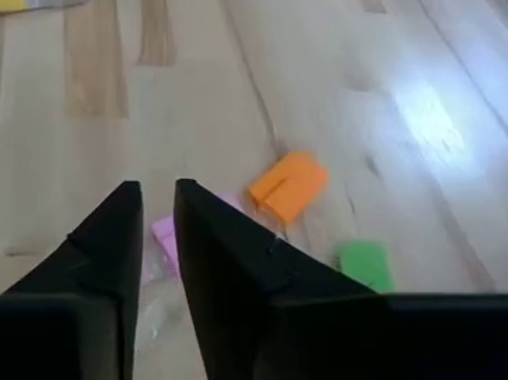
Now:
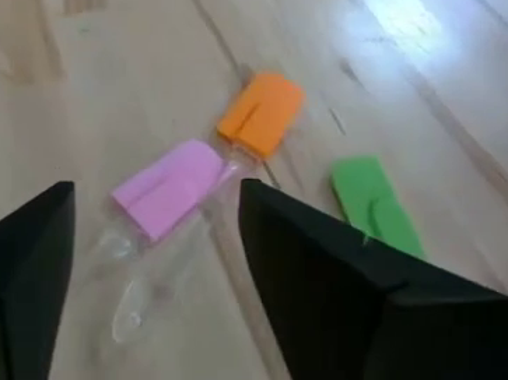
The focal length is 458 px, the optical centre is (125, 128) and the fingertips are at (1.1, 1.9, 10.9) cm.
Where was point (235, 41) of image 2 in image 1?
[278, 118]
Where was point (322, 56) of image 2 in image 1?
[351, 148]
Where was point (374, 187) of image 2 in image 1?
[375, 270]
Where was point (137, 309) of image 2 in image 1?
[156, 324]
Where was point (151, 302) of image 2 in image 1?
[166, 320]
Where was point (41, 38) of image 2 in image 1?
[114, 80]
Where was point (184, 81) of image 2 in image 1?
[227, 144]
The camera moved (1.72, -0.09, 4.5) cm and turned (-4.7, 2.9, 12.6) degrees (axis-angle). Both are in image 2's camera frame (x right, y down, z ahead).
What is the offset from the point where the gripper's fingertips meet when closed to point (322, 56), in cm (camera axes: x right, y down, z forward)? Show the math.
Match in image 1: (351, 148)
Lens distortion: small
Without the rotation = (351, 148) rotated by (4.7, -2.9, -12.6) degrees = (319, 64)
Disparity in y = 64 - 56 = 8 px, too small to triangulate
Depth by eye ≈ 28.9 cm
Right of the camera = (x - centre x) · depth / focal length = (322 - 125) · 28.9 / 458 = 12.4 cm
Down from the camera = (y - centre y) · depth / focal length = (56 - 128) · 28.9 / 458 = -4.5 cm
Offset = (right, down, depth) - fingertips = (12.4, -4.5, 28.9) - (1.1, 1.9, 10.9) = (11.3, -6.4, 18.0) cm
Between the fingers? no
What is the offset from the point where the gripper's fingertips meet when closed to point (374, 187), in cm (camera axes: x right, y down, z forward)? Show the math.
Match in image 1: (375, 270)
Lens distortion: small, but the parallax is too slight for a reliable depth
Depth by eye ≈ 23.3 cm
Right of the camera ≈ 12.8 cm
Down from the camera ≈ 3.1 cm
Offset = (right, down, depth) - fingertips = (12.8, 3.1, 23.3) - (1.1, 1.9, 10.9) = (11.7, 1.2, 12.4) cm
Between the fingers? no
